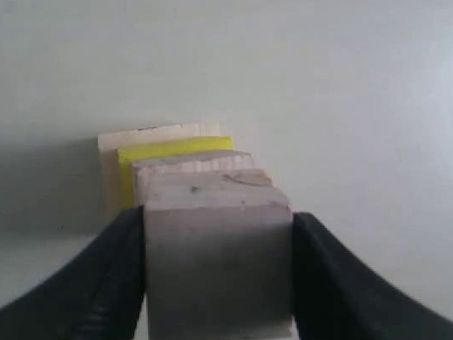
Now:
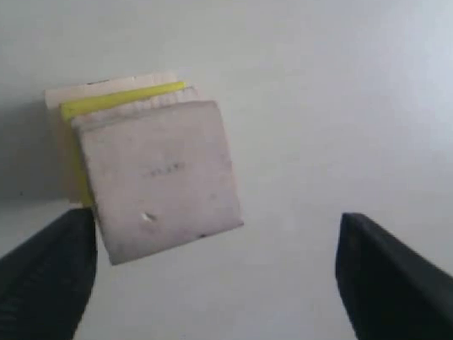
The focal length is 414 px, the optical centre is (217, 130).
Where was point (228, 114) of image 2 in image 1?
[263, 162]
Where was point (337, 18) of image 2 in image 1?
[375, 77]
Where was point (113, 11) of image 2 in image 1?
[162, 59]
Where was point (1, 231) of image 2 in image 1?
[39, 261]
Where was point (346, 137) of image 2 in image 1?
[379, 193]
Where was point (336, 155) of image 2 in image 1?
[368, 211]
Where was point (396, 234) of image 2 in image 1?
[426, 296]
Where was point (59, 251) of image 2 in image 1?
on the gripper
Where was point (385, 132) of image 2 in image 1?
[419, 191]
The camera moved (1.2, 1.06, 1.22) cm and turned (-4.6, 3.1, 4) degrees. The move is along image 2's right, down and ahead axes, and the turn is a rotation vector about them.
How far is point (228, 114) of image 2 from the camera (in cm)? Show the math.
In image 1: (263, 162)
Lens distortion: small
With the camera's turn undone = (263, 162) rotated by (4.6, -3.1, -4) degrees = (241, 126)
Parallax in x = 241 - 228 = 13 px
Pixels from centre = 241 - 217 = 24 px
Depth = (focal length · move right - pixels from centre · move ahead) / parallax = (414 · 1.2 - 24 · 1.22) / 13 = (496.8 - 29.28) / 13 = 467.52 / 13 = 36.0 cm
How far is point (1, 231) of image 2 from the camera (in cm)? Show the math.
In image 1: (39, 261)
Lens distortion: small
With the camera's turn undone = (39, 261) rotated by (4.6, -3.1, -4) degrees = (25, 241)
Parallax in x = 25 - 1 = 24 px
Pixels from centre = 25 - 217 = -192 px
Depth = (focal length · move right - pixels from centre · move ahead) / parallax = (414 · 1.2 - (-192) · 1.22) / 24 = (496.8 - (-234.24)) / 24 = 731.04 / 24 = 30.5 cm
